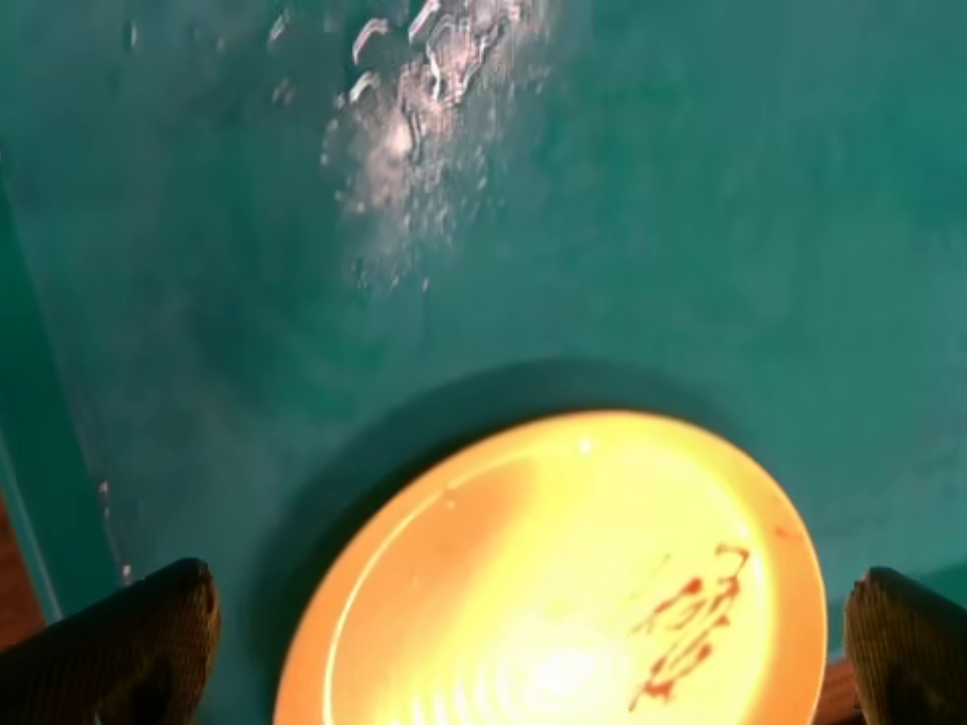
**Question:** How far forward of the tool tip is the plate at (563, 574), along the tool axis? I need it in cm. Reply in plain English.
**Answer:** Around 9.0cm to go.

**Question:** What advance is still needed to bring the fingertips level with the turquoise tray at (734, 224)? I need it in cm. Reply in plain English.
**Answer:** Something like 14.0cm.

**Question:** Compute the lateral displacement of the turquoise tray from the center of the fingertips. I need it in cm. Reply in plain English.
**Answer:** 6.5cm right.

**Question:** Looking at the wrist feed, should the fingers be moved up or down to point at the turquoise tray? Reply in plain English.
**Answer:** It has to go up to point at the turquoise tray.

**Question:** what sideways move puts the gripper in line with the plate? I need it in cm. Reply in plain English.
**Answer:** Looks like 1.0cm right.

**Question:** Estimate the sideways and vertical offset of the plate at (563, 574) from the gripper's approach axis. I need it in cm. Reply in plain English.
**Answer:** The in-plane displacement from the gripper axis to the plate at (563, 574) amounts to 1.0cm right and 8.3cm down.

